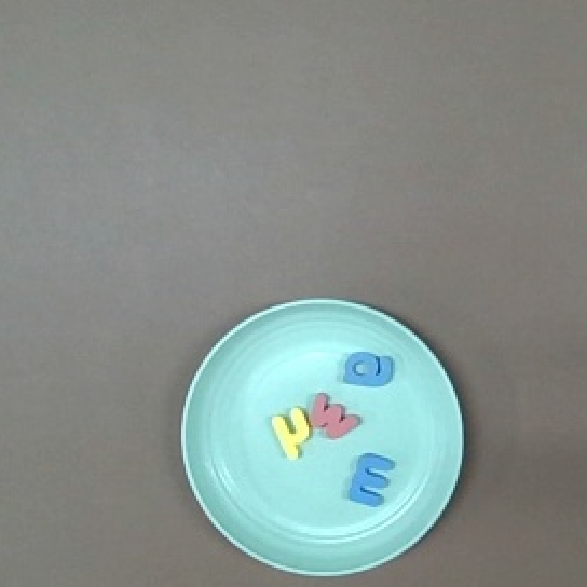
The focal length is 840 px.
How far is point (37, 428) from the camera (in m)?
0.62
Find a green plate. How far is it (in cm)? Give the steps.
Position in the image: (305, 514)
Edges: (182, 438), (462, 438)
Span in pixels = 462 - 182 = 280 px
Actual span: about 20.0 cm
Distance from the camera = focal length * actual span / span in pixels = 840 * 20.0 / 280 = 60.0 cm
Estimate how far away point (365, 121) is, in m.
0.59
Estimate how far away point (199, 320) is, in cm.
61.0
